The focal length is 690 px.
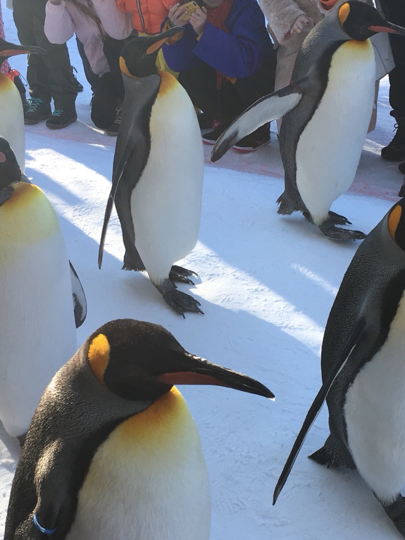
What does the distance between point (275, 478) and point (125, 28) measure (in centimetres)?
302

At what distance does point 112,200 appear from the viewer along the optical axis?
213 centimetres

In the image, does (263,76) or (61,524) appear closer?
(61,524)

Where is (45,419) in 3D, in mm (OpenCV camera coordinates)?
(-195, 186, 845)

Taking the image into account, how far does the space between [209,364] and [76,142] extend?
310 centimetres

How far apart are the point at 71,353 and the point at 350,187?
1821 millimetres

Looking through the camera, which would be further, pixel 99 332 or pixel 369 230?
pixel 369 230

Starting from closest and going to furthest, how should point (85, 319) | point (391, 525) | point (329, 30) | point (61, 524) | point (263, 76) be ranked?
1. point (61, 524)
2. point (391, 525)
3. point (85, 319)
4. point (329, 30)
5. point (263, 76)

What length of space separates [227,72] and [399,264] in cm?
241

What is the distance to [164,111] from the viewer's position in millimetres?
2092

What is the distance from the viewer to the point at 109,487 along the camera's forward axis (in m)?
0.81

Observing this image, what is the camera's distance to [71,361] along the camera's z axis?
2.90 ft

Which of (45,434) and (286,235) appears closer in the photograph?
(45,434)

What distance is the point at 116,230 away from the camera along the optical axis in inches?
104

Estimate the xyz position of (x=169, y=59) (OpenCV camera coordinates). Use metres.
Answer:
(-0.17, -1.05, 3.66)

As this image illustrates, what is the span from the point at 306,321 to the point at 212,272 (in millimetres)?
448

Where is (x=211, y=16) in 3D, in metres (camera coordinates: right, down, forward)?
(0.04, -1.20, 3.47)

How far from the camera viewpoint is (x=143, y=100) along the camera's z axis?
82.7 inches

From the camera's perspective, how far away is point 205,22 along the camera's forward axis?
3.33 metres

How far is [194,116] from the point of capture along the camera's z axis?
7.11 feet

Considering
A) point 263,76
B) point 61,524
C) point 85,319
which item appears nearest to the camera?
point 61,524

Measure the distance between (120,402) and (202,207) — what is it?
200cm

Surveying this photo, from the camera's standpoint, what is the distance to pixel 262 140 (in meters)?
3.59
